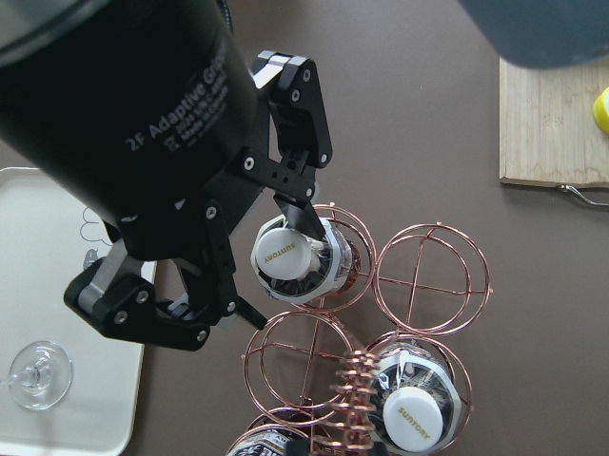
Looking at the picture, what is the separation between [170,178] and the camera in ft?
0.461

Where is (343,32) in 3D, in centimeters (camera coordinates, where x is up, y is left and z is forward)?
(24.3, -4.7, 54.3)

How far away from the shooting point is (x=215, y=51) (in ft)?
0.428

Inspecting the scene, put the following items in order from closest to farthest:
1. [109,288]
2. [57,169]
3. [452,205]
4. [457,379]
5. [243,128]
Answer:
[57,169], [243,128], [109,288], [457,379], [452,205]

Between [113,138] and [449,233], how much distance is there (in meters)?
0.411

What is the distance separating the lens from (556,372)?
436 millimetres

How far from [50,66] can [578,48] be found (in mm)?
191

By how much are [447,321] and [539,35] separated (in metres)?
0.324

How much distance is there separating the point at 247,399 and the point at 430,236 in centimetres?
25.2

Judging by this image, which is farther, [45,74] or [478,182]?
[478,182]

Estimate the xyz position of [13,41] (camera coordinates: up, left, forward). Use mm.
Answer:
(44, 67, 101)

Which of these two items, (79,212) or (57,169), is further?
(79,212)

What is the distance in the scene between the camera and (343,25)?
546mm

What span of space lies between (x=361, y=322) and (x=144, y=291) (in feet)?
1.035

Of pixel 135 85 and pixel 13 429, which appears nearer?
pixel 135 85

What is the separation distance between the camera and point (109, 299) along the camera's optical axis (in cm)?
17.3

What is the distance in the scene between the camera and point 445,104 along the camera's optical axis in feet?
1.680

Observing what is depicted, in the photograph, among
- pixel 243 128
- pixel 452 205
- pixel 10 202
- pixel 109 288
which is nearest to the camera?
pixel 243 128

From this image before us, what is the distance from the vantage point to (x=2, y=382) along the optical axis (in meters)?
0.467

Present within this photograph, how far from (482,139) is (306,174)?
334mm

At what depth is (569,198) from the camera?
1.564 feet

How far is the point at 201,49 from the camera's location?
12.5cm

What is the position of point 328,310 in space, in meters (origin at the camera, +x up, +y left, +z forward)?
(-0.080, -0.024, 0.443)
